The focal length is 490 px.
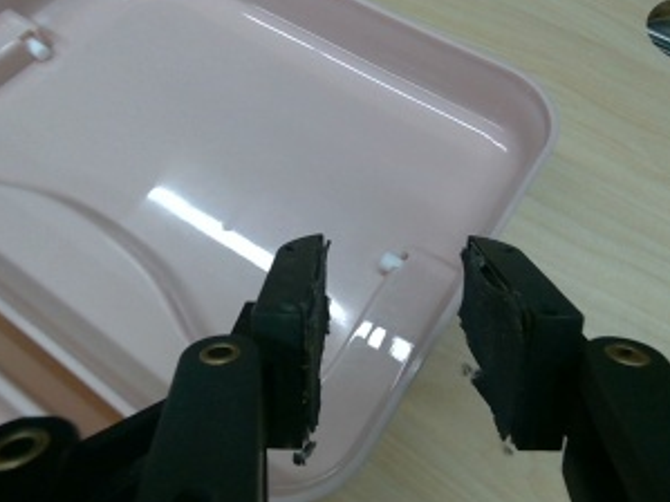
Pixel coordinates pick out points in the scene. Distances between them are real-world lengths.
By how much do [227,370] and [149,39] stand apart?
0.643ft

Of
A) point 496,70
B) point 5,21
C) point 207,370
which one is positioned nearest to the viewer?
point 207,370

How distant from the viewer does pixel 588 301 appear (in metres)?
0.236

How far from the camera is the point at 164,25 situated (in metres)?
0.217

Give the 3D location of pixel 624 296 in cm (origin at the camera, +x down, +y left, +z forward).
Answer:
(2.3, -14.3, 23.5)

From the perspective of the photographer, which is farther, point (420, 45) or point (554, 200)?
point (554, 200)

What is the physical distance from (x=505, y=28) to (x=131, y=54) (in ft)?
0.710

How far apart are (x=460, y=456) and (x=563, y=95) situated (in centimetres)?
20.6

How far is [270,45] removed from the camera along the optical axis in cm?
21.3

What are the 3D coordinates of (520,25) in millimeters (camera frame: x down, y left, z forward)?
(-139, -115, 293)

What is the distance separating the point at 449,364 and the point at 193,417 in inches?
7.57

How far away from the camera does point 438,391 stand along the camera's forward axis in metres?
0.230

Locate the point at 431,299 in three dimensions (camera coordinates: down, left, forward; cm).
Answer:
(1.4, -2.8, 14.1)

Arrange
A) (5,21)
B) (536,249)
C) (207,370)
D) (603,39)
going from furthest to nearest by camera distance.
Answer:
(603,39), (536,249), (5,21), (207,370)

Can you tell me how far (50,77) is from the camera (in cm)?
20.6

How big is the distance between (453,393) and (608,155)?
0.155 metres

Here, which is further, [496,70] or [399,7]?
[399,7]

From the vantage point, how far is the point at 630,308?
0.764ft

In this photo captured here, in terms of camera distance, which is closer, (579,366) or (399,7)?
(579,366)

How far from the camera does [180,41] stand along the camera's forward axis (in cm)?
21.5

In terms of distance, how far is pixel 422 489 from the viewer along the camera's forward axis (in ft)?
0.713

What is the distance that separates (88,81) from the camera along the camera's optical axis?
20.7cm
